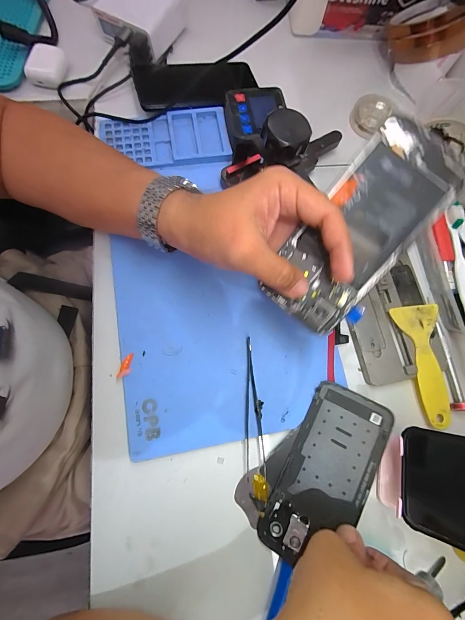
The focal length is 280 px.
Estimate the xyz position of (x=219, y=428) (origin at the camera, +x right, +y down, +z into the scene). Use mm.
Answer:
(-12, 114, 267)

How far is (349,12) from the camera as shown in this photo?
379mm

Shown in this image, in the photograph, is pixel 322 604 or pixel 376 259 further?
pixel 376 259

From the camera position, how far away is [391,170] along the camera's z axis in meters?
0.203

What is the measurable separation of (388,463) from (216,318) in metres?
0.222

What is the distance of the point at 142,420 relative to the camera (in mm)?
264

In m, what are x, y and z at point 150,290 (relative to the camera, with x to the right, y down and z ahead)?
(-0.088, -0.021, 0.296)

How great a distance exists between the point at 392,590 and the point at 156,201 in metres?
0.295

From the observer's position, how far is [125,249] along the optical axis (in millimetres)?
304

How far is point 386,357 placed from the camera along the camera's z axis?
28.9 cm

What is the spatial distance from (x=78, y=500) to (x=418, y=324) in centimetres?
50.3

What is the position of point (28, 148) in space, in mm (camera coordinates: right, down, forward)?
(-189, -149, 257)

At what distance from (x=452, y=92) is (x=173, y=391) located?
1.556 ft

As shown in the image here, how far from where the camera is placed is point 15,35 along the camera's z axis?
0.338 meters

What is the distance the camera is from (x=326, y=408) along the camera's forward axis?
27.2cm

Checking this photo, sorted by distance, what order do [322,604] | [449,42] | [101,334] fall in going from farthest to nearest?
[449,42] > [101,334] > [322,604]

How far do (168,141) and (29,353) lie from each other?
297mm

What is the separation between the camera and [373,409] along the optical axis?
0.264 metres

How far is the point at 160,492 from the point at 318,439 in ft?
0.509

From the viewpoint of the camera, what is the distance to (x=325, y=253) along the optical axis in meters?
0.211

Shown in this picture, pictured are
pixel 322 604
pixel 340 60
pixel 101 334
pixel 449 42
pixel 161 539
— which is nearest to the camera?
pixel 322 604

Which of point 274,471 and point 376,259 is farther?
point 274,471

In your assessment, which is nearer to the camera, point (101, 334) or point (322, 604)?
point (322, 604)
